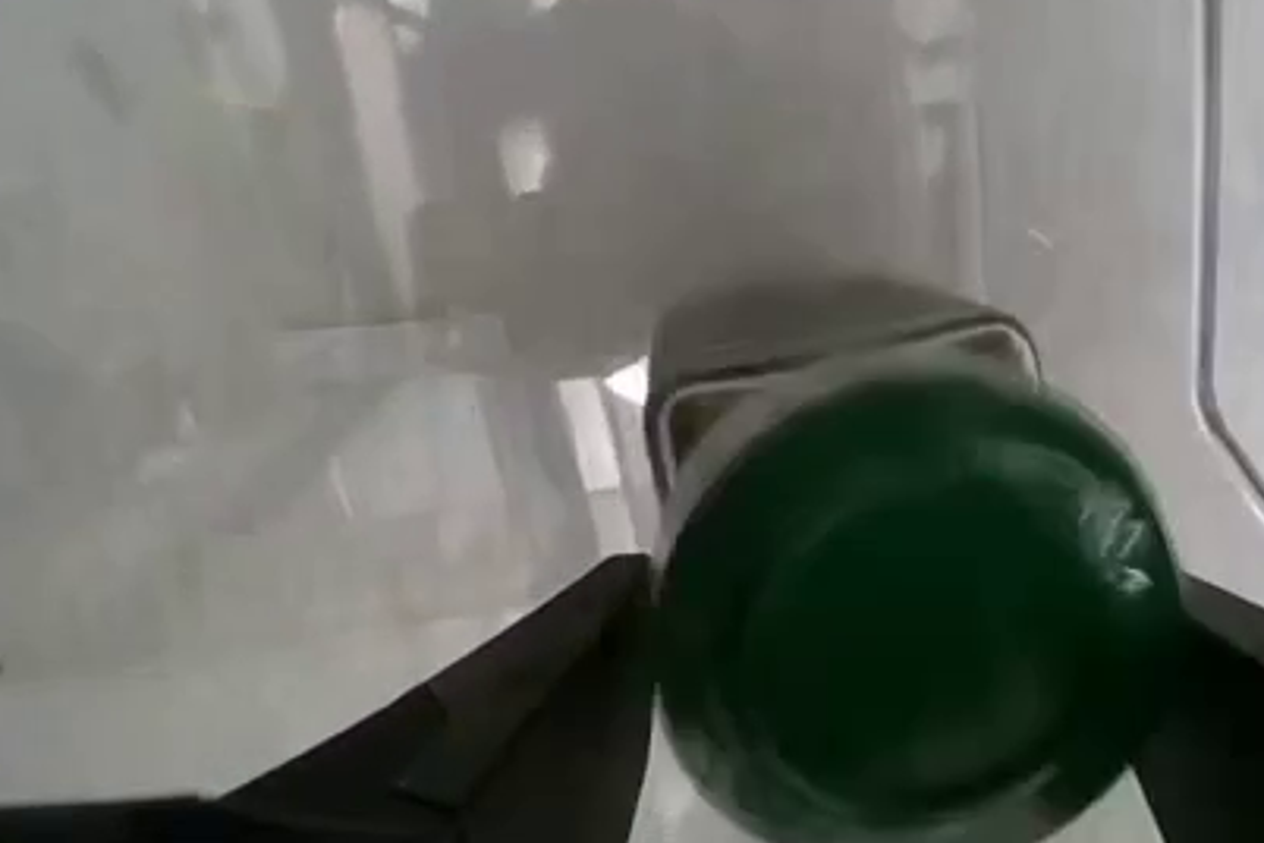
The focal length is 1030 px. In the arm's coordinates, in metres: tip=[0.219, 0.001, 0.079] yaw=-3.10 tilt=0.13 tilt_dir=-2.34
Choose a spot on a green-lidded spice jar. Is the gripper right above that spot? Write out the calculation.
Green-lidded spice jar: pixel (910, 618)
Going straight down, the gripper lands at: (885, 597)
Gap right in the image ~ -0.004 m
Gap up in the image ~ 0.009 m, ignoring height (the point only appears below the landing spot because of the viewpoint)
Image right, in the arm's axes = (cos(yaw), sin(yaw)) = (cos(-3.10), sin(-3.10)) = (-0.999, -0.042)
Image up, in the arm's axes = (-sin(yaw), cos(yaw)) = (0.042, -0.999)
Move = gap right * image right + gap up * image up = -0.004 * (-0.999, -0.042) + 0.009 * (0.042, -0.999) = (0.004, -0.009) m
New position = tip + move = (0.219, 0.001) + (0.004, -0.009) = (0.223, -0.008) m
Length of the move = sqrt(0.004**2 + (-0.009)**2) = 0.010 m
Lined up (within 0.02 m)? 0.010 < 0.02, so yes
